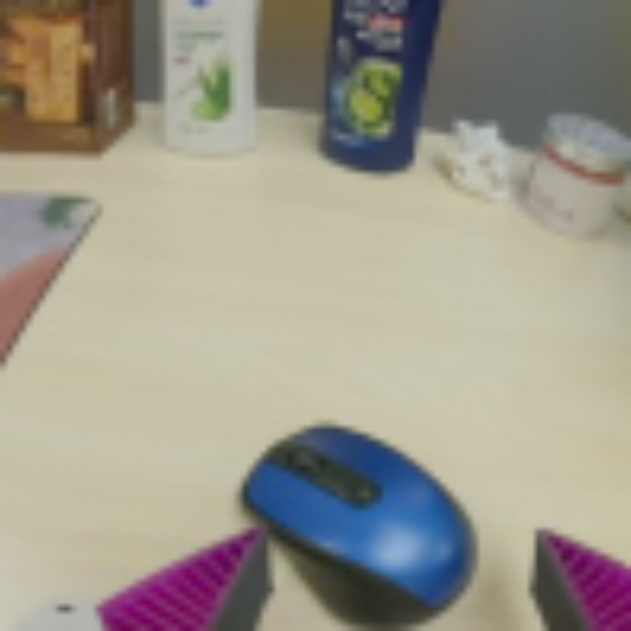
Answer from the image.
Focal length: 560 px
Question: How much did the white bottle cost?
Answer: I can't tell its price from the photo.

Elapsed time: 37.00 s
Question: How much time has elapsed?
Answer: 37.00 s

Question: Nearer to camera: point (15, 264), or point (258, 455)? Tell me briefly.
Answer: Should be point (258, 455).

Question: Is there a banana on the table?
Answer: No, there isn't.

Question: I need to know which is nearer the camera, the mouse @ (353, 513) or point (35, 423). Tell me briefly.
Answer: The mouse @ (353, 513), I think.

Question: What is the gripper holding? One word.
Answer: Nothing

